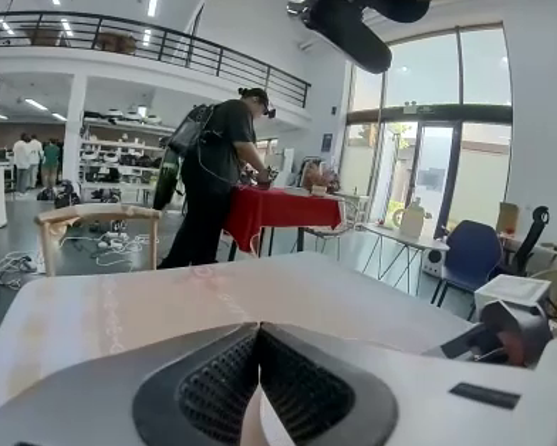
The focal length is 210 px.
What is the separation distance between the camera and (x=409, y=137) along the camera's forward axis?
12.803 feet

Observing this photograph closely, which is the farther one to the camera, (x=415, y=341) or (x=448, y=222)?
(x=448, y=222)

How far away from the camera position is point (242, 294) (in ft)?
1.099

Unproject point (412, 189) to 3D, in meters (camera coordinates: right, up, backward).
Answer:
(2.598, 0.628, -3.860)

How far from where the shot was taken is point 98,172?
3.715 meters

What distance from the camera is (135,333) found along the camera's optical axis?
20.2 centimetres

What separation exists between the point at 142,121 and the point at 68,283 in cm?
425.4

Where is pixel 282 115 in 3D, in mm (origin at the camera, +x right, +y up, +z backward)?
(120, 2616, -4949)

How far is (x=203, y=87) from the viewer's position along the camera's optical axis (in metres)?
3.663

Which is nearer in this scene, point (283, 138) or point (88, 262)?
point (88, 262)

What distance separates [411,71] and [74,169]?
6.675 metres

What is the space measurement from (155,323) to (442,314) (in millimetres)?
478

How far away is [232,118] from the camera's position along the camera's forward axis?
122.1cm

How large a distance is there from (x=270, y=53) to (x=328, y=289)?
6.087m

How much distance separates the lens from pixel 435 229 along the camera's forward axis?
3.533 metres

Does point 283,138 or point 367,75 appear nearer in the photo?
point 367,75

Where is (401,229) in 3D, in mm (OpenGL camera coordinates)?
(687, -38, -1142)

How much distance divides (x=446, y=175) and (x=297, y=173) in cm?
344.1

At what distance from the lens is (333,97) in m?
4.797

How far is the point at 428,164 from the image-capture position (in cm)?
361.8

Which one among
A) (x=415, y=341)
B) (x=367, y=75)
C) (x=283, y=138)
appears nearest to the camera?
(x=415, y=341)

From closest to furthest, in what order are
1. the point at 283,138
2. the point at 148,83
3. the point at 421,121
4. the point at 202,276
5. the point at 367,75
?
1. the point at 202,276
2. the point at 148,83
3. the point at 421,121
4. the point at 367,75
5. the point at 283,138

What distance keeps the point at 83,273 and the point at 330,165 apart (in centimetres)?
491.3
